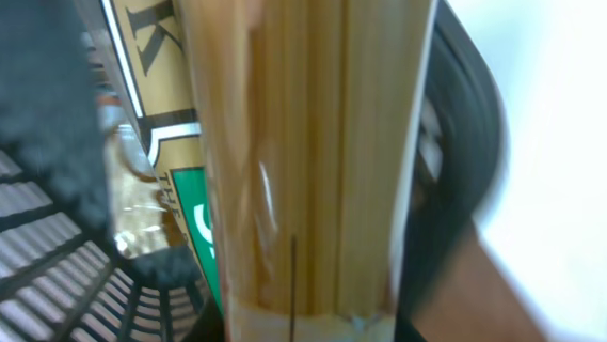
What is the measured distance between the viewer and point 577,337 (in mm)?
589

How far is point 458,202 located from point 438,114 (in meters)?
0.064

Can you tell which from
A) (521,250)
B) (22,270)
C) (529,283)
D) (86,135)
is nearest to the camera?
(22,270)

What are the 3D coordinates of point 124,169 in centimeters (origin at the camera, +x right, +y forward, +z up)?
(-18.1, 34.9, 0.2)

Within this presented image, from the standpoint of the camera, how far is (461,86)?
226 millimetres

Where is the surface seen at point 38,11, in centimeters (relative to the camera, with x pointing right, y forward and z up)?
(-25.4, 32.7, 15.3)

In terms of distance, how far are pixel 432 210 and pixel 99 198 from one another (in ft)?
1.018

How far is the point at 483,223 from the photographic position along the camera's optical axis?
1.841 ft

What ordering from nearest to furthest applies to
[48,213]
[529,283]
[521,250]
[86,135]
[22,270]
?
[22,270], [48,213], [86,135], [521,250], [529,283]

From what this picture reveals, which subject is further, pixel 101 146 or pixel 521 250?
pixel 521 250

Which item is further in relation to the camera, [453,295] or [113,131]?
[453,295]

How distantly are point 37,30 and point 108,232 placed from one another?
0.205 meters

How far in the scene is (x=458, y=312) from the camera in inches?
21.83

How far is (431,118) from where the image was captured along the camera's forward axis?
0.242m

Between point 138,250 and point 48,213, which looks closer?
point 48,213

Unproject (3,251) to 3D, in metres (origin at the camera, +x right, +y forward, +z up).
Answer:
(-0.177, 0.205, -0.047)

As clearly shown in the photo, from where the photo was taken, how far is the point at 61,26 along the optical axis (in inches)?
13.13

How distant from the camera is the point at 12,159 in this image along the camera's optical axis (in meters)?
0.310

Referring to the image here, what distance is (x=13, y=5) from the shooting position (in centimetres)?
32.1

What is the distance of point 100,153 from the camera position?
345 mm

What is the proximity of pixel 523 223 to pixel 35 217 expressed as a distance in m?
0.575

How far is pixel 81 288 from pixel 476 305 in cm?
56.7

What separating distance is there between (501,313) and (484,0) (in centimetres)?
50.1
